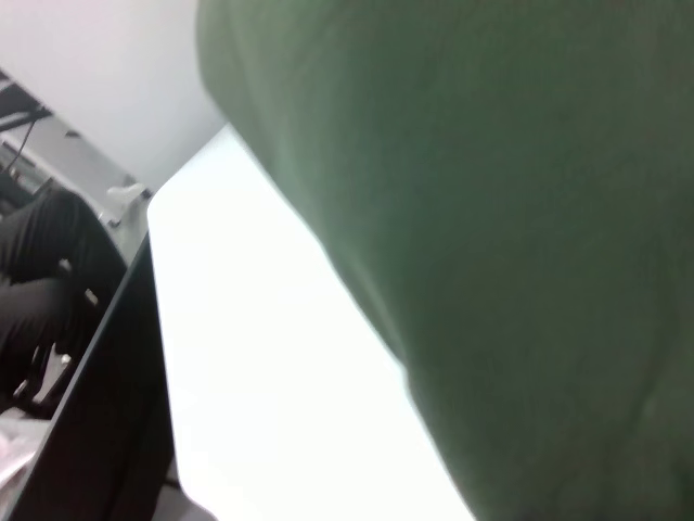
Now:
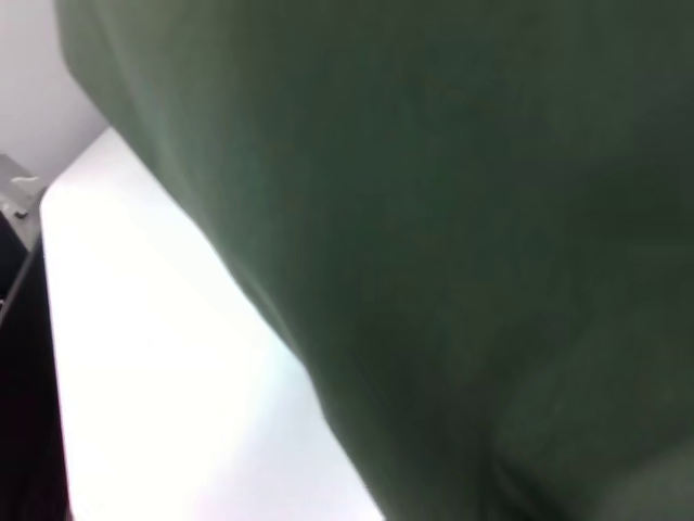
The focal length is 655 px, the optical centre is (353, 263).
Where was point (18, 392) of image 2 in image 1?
[124, 381]
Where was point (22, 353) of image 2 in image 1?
[127, 345]
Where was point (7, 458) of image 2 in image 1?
[112, 441]
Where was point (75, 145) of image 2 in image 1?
[177, 157]
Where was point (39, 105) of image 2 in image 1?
[147, 120]
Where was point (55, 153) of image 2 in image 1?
[160, 164]
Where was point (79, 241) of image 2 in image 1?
[183, 243]
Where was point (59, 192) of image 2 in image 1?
[163, 199]
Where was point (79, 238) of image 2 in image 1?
[183, 240]
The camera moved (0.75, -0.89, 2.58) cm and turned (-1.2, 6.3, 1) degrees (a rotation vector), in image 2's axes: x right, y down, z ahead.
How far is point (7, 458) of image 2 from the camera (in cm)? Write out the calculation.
Same point in image 1: (112, 441)
Lens distortion: small
With the camera's turn undone = (112, 441) rotated by (1.2, -6.3, -1) degrees = (31, 440)
Disparity in x = 31 - 7 = 24 px
Pixels from centre = 31 - 353 = -322 px
Depth = (focal length * move right - pixels from centre * move ahead) / disparity = (655 * 0.75 - (-322) * 2.58) / 24 = (491.25 - (-830.76)) / 24 = 1322.01 / 24 = 55.1 cm
